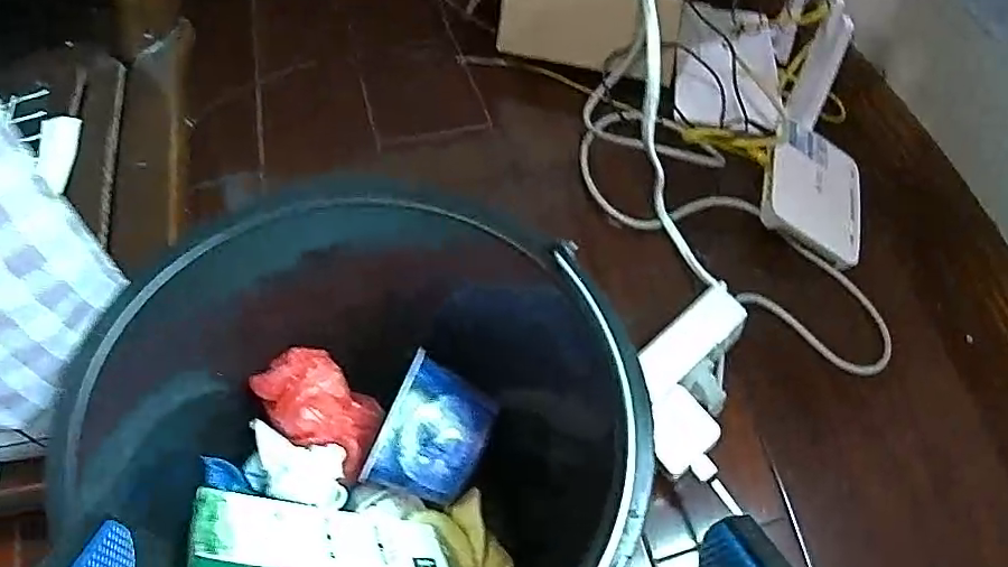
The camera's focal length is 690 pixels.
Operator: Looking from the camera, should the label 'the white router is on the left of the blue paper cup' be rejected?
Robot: yes
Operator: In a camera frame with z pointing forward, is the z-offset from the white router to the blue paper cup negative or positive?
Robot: negative
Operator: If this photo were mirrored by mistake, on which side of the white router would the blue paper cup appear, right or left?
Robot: right
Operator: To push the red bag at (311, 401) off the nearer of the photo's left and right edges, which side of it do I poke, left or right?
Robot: right
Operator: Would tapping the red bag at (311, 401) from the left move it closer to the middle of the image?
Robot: yes
